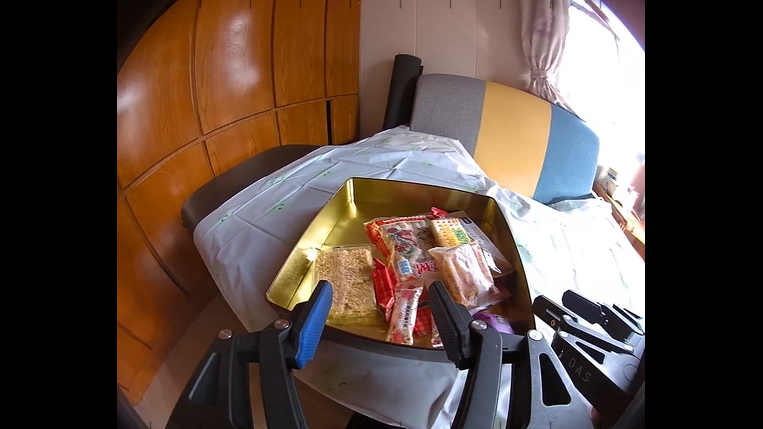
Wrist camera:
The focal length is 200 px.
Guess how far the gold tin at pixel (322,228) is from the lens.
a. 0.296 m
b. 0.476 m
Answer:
a
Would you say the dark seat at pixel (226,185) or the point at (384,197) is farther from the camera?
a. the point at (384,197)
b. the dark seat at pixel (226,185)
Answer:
b
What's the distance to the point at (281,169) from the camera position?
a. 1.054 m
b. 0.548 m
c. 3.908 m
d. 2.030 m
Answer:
b
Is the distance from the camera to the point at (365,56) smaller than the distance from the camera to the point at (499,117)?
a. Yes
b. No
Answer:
b
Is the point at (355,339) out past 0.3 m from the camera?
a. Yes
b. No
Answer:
b
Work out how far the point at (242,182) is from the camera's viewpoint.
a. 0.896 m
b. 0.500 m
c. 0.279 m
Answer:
b
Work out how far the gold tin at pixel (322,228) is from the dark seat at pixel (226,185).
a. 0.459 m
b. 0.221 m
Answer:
a
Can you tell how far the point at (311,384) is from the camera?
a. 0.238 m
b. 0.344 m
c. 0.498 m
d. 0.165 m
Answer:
d
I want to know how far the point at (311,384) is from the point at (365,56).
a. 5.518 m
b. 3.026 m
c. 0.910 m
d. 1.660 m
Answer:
d
